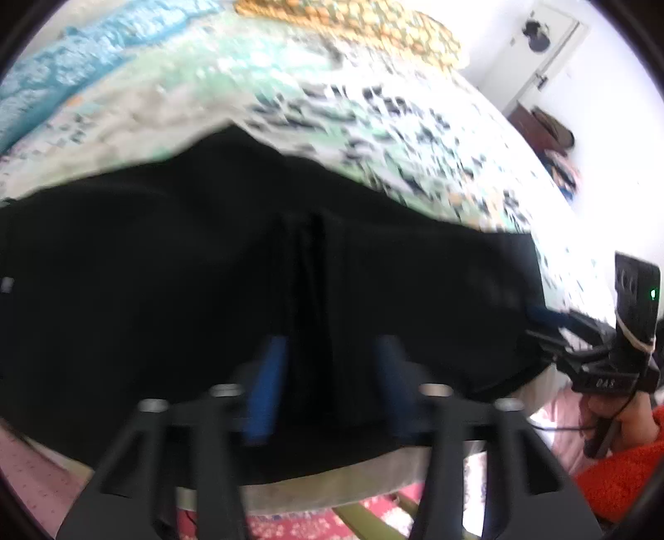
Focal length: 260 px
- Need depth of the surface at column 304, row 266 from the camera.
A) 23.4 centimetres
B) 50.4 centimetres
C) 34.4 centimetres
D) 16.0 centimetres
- D
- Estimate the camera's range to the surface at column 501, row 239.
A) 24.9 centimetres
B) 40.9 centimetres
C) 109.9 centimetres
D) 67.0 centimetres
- A
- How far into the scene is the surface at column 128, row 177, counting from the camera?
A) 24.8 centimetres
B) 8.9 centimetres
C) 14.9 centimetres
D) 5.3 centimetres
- C
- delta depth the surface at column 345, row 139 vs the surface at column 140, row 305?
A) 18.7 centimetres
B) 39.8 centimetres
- A
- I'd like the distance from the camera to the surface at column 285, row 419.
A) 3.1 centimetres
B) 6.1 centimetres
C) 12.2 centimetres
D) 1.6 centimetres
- C
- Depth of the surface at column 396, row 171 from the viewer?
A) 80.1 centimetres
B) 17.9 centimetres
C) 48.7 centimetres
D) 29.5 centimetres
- D
